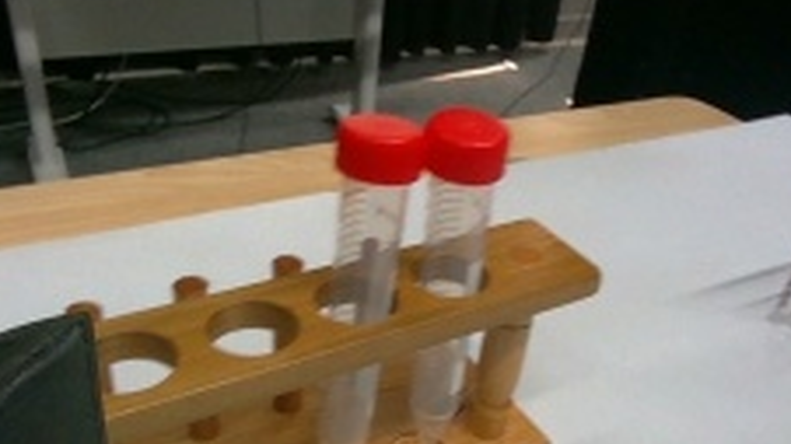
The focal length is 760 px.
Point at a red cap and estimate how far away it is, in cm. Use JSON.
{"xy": [379, 141], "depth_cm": 17.2}
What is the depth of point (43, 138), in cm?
155.2
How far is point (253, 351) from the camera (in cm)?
31.5
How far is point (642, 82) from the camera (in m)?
1.493
